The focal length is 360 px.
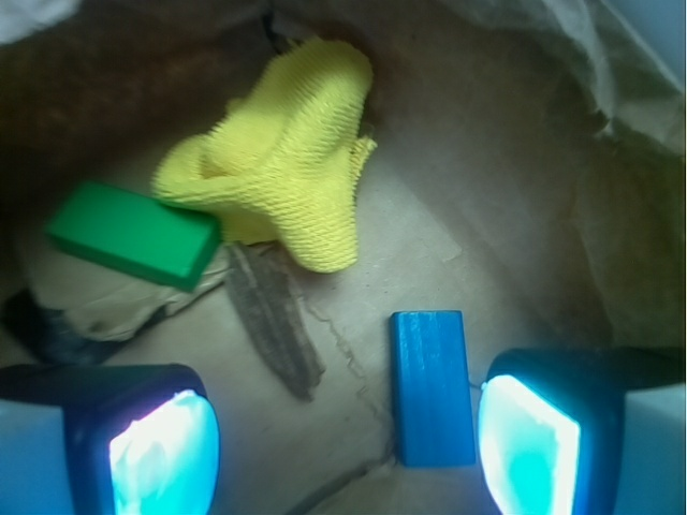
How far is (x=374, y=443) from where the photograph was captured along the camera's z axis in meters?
0.153

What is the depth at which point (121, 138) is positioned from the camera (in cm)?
16.1

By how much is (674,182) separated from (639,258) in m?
0.030

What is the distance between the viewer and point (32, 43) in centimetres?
11.4

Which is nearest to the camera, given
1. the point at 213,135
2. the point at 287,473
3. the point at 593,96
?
the point at 593,96

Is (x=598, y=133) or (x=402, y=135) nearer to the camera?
(x=598, y=133)

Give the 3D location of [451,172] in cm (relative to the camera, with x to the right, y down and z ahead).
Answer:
(5.6, -4.1, 15.8)

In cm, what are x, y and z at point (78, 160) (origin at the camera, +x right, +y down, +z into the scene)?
(-11.5, -4.7, 15.6)

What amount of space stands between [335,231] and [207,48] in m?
0.112

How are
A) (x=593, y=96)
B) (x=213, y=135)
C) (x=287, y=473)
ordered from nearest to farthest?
(x=593, y=96) → (x=213, y=135) → (x=287, y=473)

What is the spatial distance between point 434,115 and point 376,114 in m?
0.029

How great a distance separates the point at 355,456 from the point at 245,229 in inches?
4.26

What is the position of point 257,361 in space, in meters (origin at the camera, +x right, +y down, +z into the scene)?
(-0.031, 0.043, 0.154)

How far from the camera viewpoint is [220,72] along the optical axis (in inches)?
6.71

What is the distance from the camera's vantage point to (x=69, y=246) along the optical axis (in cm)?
13.7

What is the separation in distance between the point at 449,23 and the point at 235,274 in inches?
4.71

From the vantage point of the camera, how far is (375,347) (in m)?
0.161

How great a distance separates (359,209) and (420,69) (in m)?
0.065

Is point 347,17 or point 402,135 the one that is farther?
point 402,135

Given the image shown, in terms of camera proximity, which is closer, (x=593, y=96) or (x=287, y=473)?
(x=593, y=96)

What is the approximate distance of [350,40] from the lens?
0.141 meters

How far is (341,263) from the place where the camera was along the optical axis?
12.4cm

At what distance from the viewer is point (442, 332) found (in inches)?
5.83
